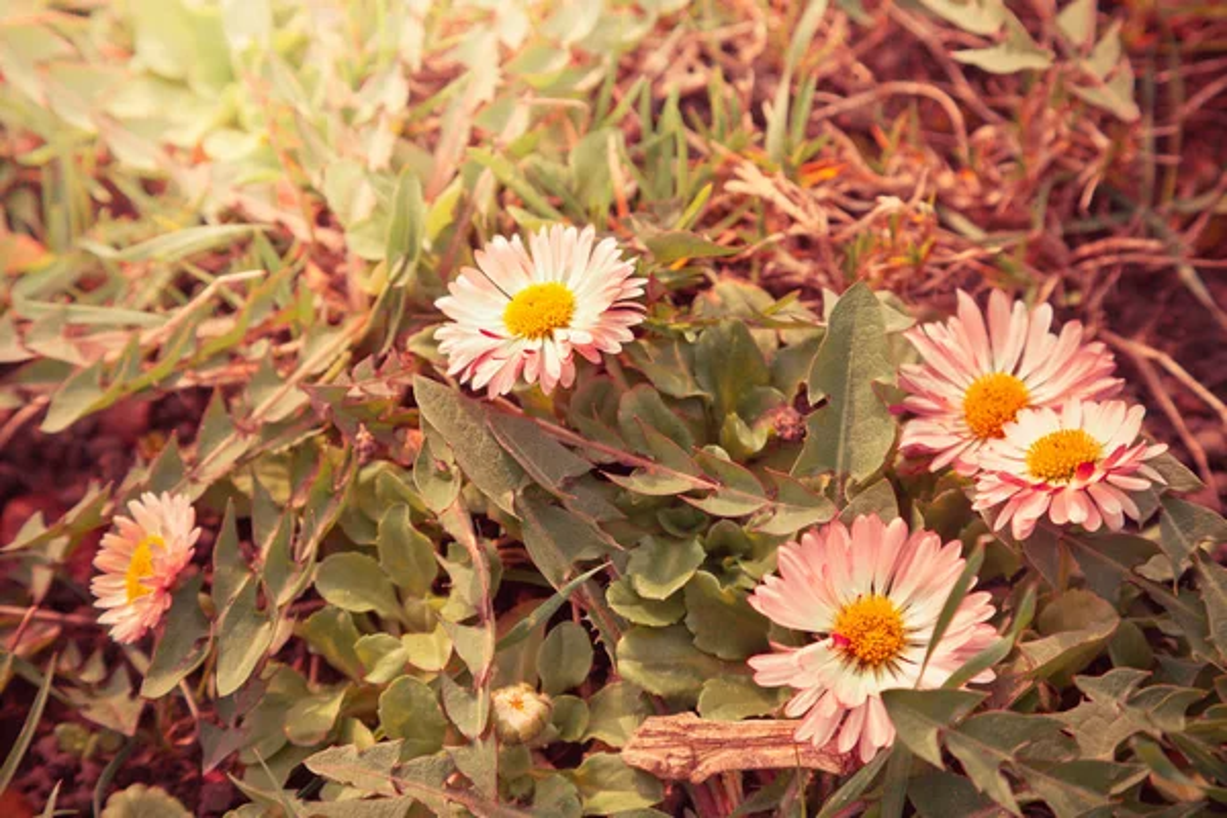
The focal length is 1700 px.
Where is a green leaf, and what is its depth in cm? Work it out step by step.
Position in the image: (849, 391)
Edge pixels: (841, 473), (861, 285)
Span in the image = √((861 − 841)² + (473 − 285)²) = 189 px
Actual span ≈ 2.5 cm
Distance from the camera = focal length × actual span ÷ span in the image = 1700 × 2.5 ÷ 189 = 22.5 cm
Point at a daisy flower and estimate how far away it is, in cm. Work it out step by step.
Position in the image: (866, 626)
Edge pixels: (796, 737), (931, 532)
Span in the image = √((931 − 796)² + (737 − 532)²) = 245 px
Actual span ≈ 3.0 cm
Distance from the camera = focal length × actual span ÷ span in the image = 1700 × 3.0 ÷ 245 = 20.8 cm
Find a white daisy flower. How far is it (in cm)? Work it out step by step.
Position in the image: (538, 309)
Edge pixels: (440, 350), (632, 270)
Span in the image = √((632 − 440)² + (350 − 270)²) = 208 px
Actual span ≈ 2.7 cm
Distance from the camera = focal length × actual span ÷ span in the image = 1700 × 2.7 ÷ 208 = 22.1 cm
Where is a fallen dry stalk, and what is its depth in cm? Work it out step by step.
Position in the image: (720, 749)
Edge pixels: (626, 745), (847, 757)
Span in the image = √((847 − 626)² + (757 − 745)²) = 221 px
Actual span ≈ 2.7 cm
Distance from the camera = focal length × actual span ÷ span in the image = 1700 × 2.7 ÷ 221 = 20.8 cm
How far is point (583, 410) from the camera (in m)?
0.234
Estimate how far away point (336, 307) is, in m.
0.262
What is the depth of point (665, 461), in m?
0.223
